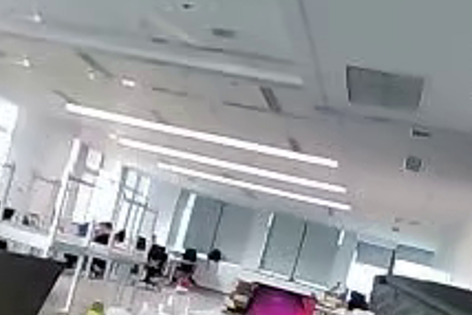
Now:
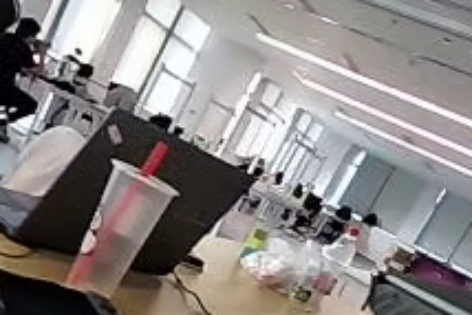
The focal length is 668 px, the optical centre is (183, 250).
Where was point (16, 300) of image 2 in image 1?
out of view
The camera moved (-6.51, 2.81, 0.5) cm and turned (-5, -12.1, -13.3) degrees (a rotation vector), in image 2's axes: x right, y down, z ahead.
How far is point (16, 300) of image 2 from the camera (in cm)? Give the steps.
Match in image 1: out of view, so can't triangulate
Depth: about 63.8 cm
